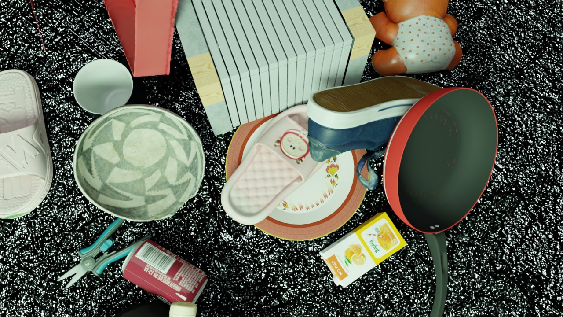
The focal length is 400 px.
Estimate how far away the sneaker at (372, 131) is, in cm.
62.3
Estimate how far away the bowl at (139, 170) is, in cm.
59.9
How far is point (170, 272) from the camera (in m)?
0.559
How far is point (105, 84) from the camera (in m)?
0.580
